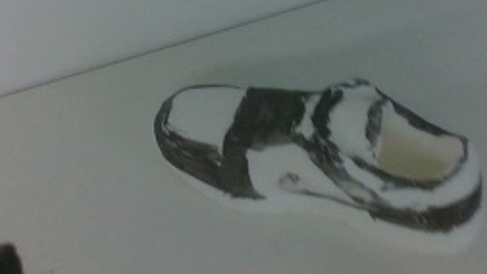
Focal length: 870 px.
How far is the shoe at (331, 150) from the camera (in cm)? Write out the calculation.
Real span ~ 16.6 cm
Edge pixels: (158, 109), (482, 186)
Apparent span = sqrt((482 - 158)**2 + (186 - 109)**2) = 333 px
Depth = focal length * real span / apparent span = 870 * 16.6 / 333 = 43.4 cm
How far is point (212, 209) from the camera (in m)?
0.446
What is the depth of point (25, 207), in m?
0.453
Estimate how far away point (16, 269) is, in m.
0.105
